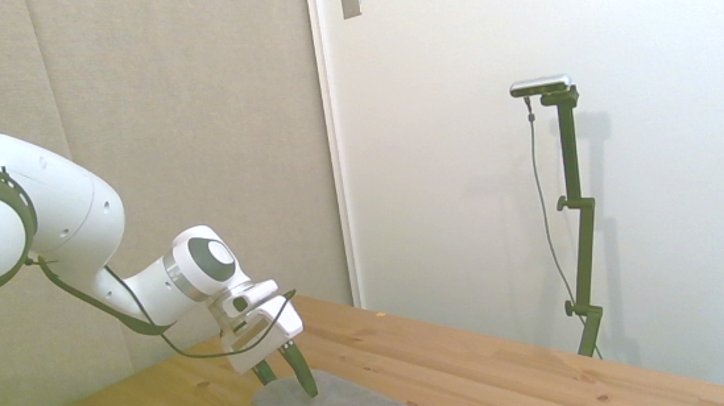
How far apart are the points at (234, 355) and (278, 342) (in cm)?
13.8
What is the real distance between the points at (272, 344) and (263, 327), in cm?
3.2
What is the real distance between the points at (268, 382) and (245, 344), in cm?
7.9
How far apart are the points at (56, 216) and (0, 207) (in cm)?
11.5
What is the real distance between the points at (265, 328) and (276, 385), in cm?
12.8
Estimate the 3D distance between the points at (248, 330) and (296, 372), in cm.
11.1
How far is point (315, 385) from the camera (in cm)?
86.9
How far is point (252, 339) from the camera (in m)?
0.889
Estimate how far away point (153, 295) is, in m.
0.785
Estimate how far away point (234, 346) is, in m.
0.933
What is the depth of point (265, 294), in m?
0.850
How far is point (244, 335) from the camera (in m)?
0.903
